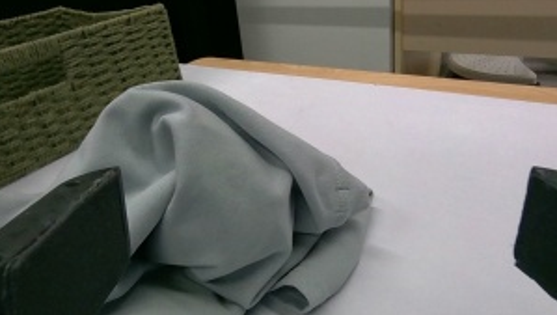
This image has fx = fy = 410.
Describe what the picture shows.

A crumpled grey-blue piece of fabric lies on a white tabletop beside a green woven basket, with two dark gripper fingers at the left and right edges.

Of the two, the spot at 336,88 and the spot at 356,198, which is closest to the camera? Tell me briefly.

The closer one is the spot at 356,198.

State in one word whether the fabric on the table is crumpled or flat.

Crumpled

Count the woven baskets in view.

Just one

camera to the spot at 151,261 distance pls
(Unit: cm) Tell me briefly.

It's roughly 21.5 centimeters from the lens.

what depth is the garment seen at 207,174 at
(Unit: cm) Tell me briefly.

Close to 20.7 centimeters.

